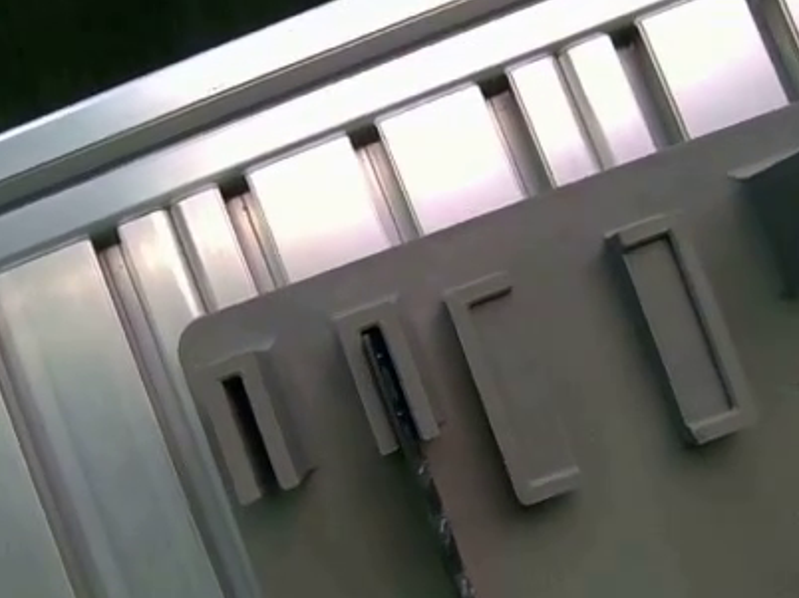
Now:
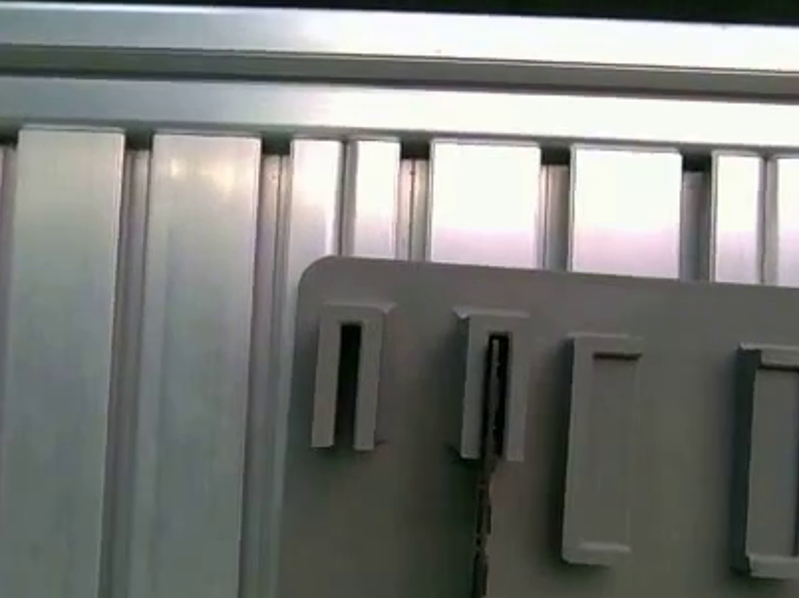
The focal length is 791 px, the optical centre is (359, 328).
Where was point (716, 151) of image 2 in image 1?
[508, 68]
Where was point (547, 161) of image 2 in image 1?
[360, 144]
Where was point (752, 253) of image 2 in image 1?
[580, 145]
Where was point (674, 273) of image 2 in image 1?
[518, 194]
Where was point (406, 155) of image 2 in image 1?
[230, 195]
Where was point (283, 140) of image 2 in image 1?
[111, 230]
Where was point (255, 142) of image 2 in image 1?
[85, 243]
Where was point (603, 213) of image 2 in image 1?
[429, 169]
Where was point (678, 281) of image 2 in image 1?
[524, 201]
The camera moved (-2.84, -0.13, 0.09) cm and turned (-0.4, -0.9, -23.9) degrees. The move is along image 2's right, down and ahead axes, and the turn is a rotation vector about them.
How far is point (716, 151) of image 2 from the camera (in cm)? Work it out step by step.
Same point in image 1: (508, 68)
Lens distortion: small
With the camera's turn undone = (508, 68) rotated by (0.4, 0.9, 23.9) degrees = (615, 147)
Parallax in x = 615 − 716 = -101 px
Pixels from centre = 615 − 359 = 256 px
Depth = (focal length × move right − pixels from centre × move ahead) ÷ parallax = (791 × (-2.84) − 256 × 0.09) ÷ (-101) = (-2246.44 − 23.04) ÷ (-101) = -2269.48 ÷ (-101) = 22.5 cm
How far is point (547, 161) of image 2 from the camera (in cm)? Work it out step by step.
Same point in image 1: (360, 144)
Lens distortion: small
With the camera's turn undone = (360, 144) rotated by (0.4, 0.9, 23.9) degrees = (448, 157)
Parallax in x = 448 − 547 = -99 px
Pixels from centre = 448 − 359 = 89 px
Depth = (focal length × move right − pixels from centre × move ahead) ÷ parallax = (791 × (-2.84) − 89 × 0.09) ÷ (-99) = (-2246.44 − 8.01) ÷ (-99) = -2254.45 ÷ (-99) = 22.8 cm
